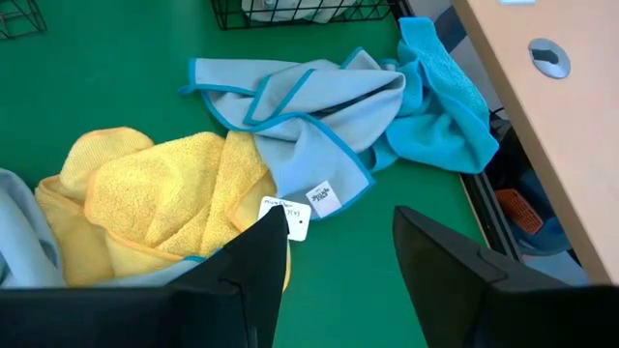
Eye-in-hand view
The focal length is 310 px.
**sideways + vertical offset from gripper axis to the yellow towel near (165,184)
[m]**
left: 0.143; down: 0.056

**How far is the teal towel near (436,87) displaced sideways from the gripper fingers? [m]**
right: 0.149

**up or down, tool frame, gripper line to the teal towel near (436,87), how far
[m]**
up: 0.020

